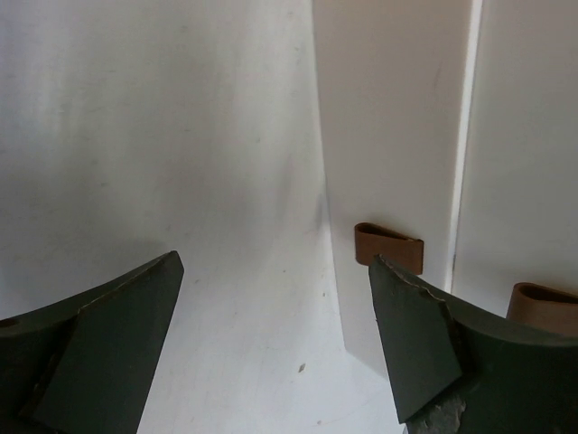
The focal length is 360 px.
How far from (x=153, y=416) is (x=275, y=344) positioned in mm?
76

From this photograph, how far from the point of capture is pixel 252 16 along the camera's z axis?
145 mm

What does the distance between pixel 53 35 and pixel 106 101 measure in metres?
0.022

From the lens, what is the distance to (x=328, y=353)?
0.855 feet

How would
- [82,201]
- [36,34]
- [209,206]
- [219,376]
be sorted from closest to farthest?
[36,34], [82,201], [209,206], [219,376]

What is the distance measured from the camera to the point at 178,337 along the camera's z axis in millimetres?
170

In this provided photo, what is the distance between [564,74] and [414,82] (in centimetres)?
5.1

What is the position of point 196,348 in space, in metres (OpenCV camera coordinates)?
(-0.047, 0.064, 0.179)

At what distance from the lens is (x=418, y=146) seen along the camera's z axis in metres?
0.154

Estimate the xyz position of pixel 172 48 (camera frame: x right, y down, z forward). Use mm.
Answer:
(-43, -64, 129)

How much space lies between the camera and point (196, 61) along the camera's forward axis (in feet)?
0.445

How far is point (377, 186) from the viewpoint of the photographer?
18.1cm

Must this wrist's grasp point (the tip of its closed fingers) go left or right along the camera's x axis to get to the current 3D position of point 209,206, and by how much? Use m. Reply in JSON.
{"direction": "left", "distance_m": 0.030}

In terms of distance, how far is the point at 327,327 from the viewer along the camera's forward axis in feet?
0.819

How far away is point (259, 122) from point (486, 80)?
92 mm

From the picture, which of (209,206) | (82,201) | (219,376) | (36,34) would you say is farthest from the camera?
(219,376)

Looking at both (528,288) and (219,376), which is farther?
(219,376)

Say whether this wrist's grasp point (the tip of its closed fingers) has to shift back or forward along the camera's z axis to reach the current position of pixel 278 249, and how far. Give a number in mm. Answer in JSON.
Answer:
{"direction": "forward", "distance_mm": 46}

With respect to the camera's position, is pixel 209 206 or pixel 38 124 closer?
pixel 38 124

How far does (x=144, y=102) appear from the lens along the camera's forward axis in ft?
0.420

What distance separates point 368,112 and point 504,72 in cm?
6.1

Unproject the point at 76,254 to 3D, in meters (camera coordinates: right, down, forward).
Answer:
(-0.078, 0.012, 0.129)

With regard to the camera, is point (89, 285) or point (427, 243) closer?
point (89, 285)

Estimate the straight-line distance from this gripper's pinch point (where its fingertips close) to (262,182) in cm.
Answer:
4.5

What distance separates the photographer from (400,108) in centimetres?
15.4

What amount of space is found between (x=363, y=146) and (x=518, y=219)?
7.6cm

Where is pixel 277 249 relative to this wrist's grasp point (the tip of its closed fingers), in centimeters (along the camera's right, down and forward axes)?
(0.0, -0.2, 4.5)
